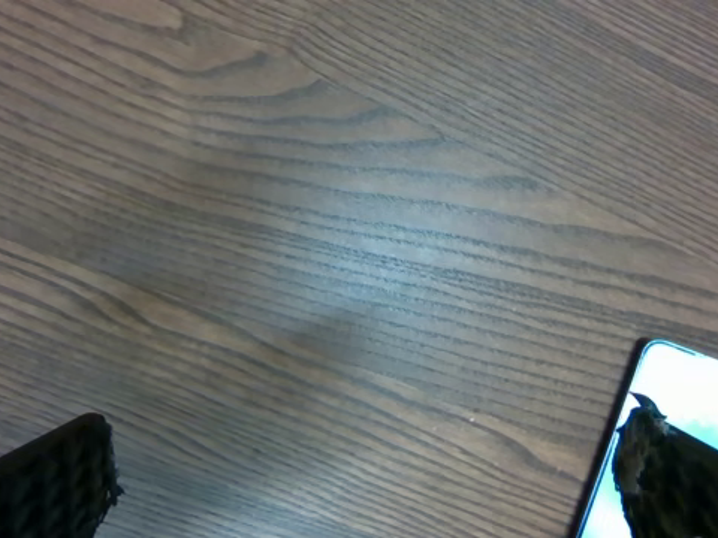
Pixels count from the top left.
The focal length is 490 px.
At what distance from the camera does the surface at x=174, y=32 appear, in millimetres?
217 millimeters
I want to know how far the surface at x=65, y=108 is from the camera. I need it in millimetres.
209 millimeters
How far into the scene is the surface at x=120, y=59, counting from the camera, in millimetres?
213 millimeters
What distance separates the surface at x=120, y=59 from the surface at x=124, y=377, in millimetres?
142 millimeters
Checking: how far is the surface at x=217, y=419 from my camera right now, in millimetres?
219 millimeters
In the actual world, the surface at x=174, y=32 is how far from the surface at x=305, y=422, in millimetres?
189 millimeters
